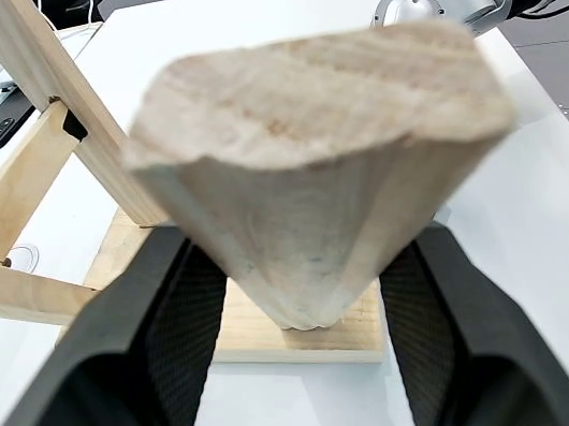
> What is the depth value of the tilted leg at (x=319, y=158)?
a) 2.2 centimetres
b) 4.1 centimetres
b)
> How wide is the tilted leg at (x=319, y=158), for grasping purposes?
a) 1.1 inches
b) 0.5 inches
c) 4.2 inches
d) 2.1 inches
d)
